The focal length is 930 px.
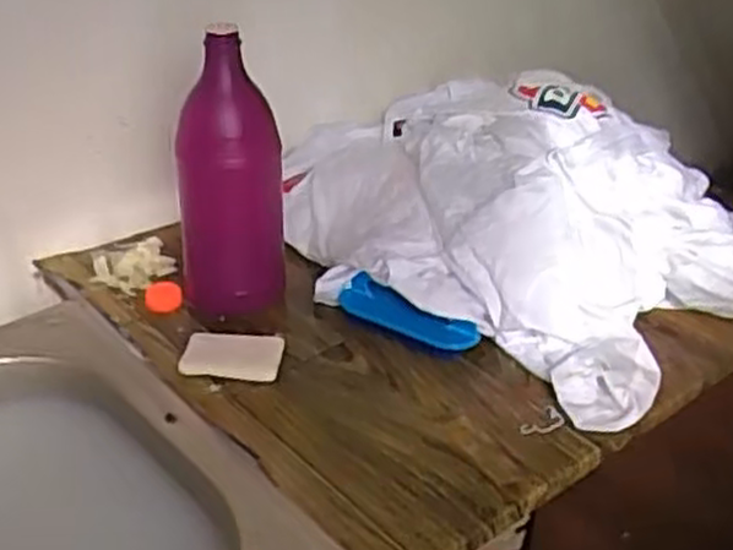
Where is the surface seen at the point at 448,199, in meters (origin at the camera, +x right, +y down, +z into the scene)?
(0.072, -0.067, 0.821)

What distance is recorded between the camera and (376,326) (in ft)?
2.589

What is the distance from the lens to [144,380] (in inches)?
29.43

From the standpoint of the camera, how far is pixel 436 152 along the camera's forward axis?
0.859m

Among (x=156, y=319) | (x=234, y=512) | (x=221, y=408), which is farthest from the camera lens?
(x=156, y=319)

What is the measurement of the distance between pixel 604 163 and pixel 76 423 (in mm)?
499

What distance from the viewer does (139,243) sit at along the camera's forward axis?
921mm

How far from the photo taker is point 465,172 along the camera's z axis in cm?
82.5

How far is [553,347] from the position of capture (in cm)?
77.9

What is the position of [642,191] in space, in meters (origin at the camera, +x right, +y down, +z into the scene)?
(0.250, -0.075, 0.830)

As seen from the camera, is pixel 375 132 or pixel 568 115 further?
pixel 375 132

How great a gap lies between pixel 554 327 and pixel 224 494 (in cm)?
30.0

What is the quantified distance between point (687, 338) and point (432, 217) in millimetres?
250

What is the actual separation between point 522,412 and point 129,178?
50.2 cm

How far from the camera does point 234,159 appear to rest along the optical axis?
75.2cm

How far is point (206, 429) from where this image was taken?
70.2 cm

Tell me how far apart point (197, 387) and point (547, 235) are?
30.8 centimetres

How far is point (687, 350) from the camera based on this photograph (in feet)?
2.616

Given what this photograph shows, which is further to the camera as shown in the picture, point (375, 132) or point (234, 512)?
point (375, 132)

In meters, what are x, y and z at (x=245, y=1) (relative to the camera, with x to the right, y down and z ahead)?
(-0.168, -0.382, 1.298)

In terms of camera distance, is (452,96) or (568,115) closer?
(568,115)

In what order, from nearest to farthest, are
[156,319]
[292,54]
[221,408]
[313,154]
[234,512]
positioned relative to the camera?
[234,512], [221,408], [156,319], [313,154], [292,54]

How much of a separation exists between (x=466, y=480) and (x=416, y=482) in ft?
0.117
